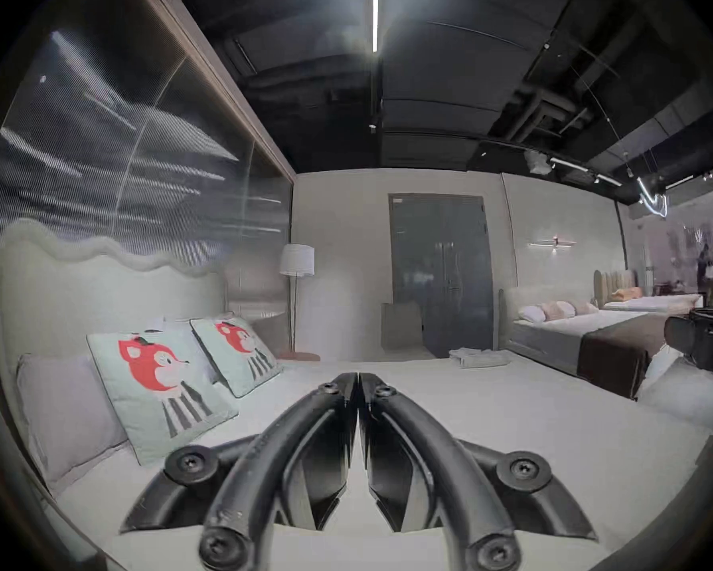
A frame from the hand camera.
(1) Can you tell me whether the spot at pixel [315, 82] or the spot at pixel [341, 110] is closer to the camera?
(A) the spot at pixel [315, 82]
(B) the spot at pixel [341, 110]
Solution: (A) the spot at pixel [315, 82]
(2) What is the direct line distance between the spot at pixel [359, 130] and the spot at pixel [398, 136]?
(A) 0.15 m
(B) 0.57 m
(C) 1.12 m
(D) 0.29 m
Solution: (C) 1.12 m
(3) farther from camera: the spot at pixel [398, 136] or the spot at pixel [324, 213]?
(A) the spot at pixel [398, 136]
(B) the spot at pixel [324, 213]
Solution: (B) the spot at pixel [324, 213]
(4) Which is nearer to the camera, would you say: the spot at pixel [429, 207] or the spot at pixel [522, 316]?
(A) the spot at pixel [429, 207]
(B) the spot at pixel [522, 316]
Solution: (B) the spot at pixel [522, 316]
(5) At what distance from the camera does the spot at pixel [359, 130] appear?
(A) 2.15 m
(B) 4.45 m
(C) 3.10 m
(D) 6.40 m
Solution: (C) 3.10 m
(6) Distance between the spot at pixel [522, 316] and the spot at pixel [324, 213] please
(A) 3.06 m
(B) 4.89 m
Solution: (A) 3.06 m
